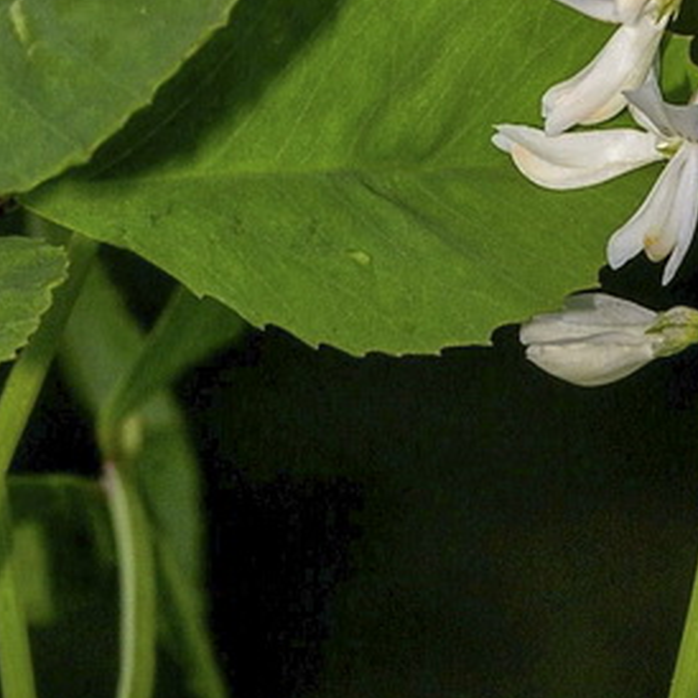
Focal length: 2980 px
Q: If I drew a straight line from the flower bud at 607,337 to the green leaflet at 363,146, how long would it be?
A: 0.3 in.
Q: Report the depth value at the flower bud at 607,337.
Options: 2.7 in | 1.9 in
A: 2.7 in
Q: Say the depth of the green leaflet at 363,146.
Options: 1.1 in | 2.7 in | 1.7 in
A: 2.7 in
